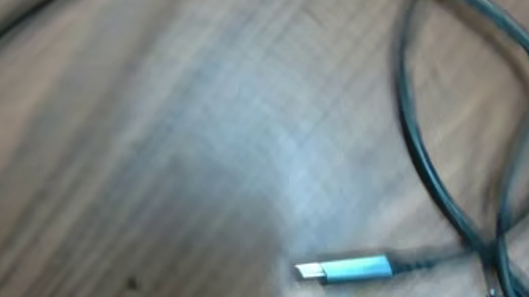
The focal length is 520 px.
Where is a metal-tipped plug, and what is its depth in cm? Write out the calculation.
Pixel: (359, 269)
Endpoints: (296, 275), (393, 265)
Size in the image = √((393 − 296)² + (275 − 265)²) = 98 px
Physical size ≈ 3.4 cm
Distance = focal length × physical size / size in the image = 520 × 3.4 / 98 = 18.0 cm
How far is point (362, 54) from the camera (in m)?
0.19
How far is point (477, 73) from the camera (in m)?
0.19
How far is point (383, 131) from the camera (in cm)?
18.6
